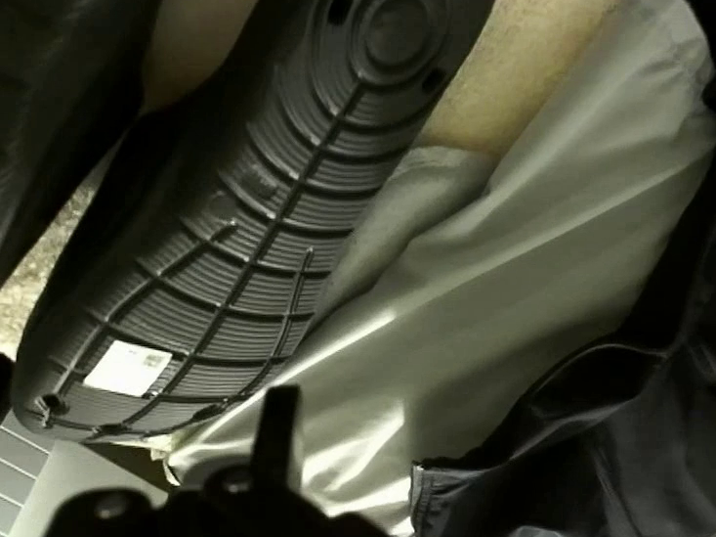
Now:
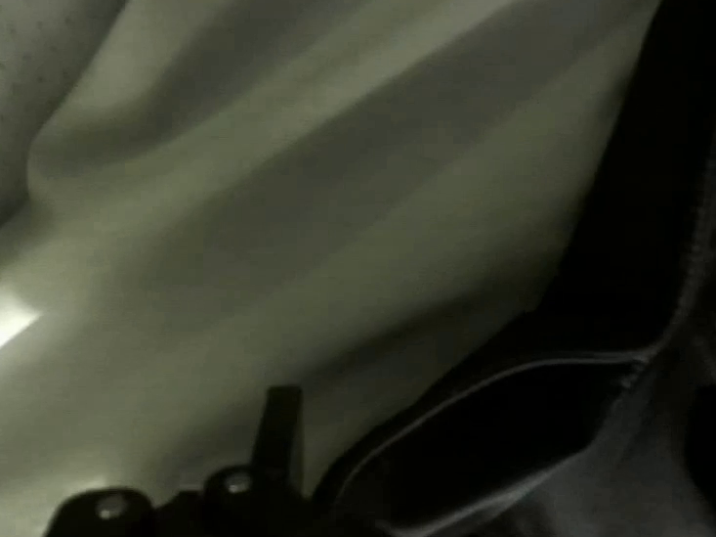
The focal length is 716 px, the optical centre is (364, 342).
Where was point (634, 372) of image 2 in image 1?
[660, 362]
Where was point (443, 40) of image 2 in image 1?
[592, 217]
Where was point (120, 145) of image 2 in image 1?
[452, 250]
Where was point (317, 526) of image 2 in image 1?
on the gripper
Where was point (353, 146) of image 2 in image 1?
[547, 255]
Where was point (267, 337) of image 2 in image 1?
[490, 335]
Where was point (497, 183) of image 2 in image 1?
[606, 273]
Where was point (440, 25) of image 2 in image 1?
[592, 212]
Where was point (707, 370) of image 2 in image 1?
[694, 363]
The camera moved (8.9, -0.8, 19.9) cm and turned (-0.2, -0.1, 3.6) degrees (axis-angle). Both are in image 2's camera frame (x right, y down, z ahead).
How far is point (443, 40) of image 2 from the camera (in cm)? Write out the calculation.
Match in image 1: (592, 217)
Lens distortion: small
Without the rotation = (592, 217) rotated by (0.2, 0.1, -3.6) degrees = (585, 200)
Parallax in y = 200 - 40 = 160 px
Pixels from centre = 200 - 342 = -142 px
Depth = (focal length * move down - pixels from centre * move ahead) / parallax = (716 * (-0.8) - (-142) * 19.9) / 160 = (-572.8 - (-2825.8)) / 160 = 2253 / 160 = 14.1 cm
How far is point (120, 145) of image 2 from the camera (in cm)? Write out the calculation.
Match in image 1: (452, 250)
Lens distortion: small
Without the rotation = (452, 250) rotated by (0.2, 0.1, -3.6) degrees = (447, 242)
Parallax in x = 447 - 120 = 327 px
Pixels from centre = 447 - 364 = 83 px
Depth = (focal length * move right - pixels from centre * move ahead) / parallax = (716 * 8.9 - 83 * 19.9) / 327 = (6372.4 - 1651.7) / 327 = 4720.7 / 327 = 14.4 cm
